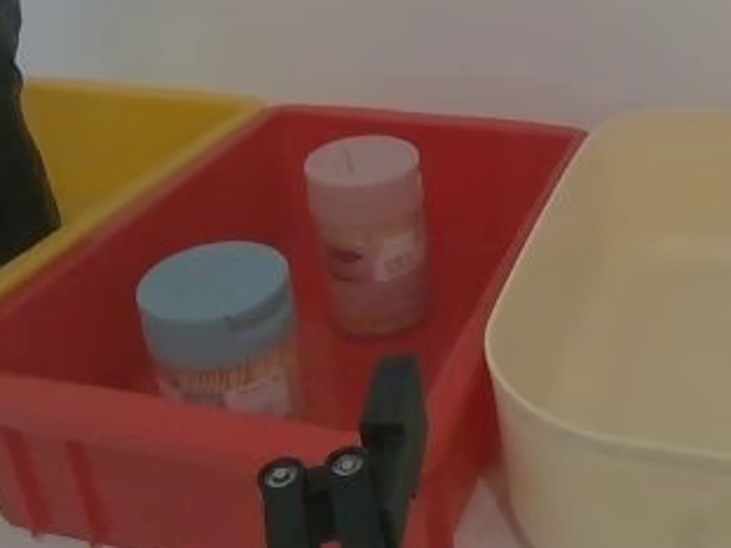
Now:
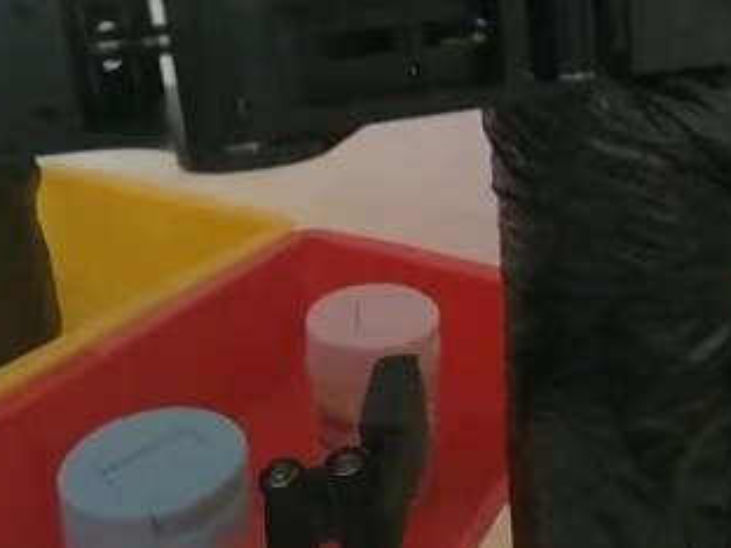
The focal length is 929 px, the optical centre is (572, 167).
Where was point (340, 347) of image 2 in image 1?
[339, 187]
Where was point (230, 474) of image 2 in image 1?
[281, 281]
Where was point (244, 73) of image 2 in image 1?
moved
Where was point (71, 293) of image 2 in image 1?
[63, 192]
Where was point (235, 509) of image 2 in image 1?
[287, 310]
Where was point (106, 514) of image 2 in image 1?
[187, 318]
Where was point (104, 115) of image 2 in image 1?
moved
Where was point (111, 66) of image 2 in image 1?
moved
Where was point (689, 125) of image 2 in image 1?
moved
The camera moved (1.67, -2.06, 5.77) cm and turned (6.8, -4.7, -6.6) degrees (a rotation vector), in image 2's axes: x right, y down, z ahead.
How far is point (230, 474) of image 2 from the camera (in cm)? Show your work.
Same point in image 1: (281, 281)
Lens distortion: small
With the camera's turn undone = (281, 281) rotated by (-6.8, 4.7, 6.6) degrees = (341, 361)
Disparity in y = 361 - 474 = -113 px
Pixels from centre = 361 - 167 = 194 px
Depth = (focal length * move down - pixels from centre * move ahead) / disparity = (929 * (-2.06) - 194 * 5.77) / (-113) = (-1913.74 - 1119.38) / (-113) = -3033.12 / (-113) = 26.8 cm
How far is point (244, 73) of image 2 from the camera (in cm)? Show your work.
Same point in image 1: it moved, so can't triangulate
Depth by eye ~ 10.9 cm
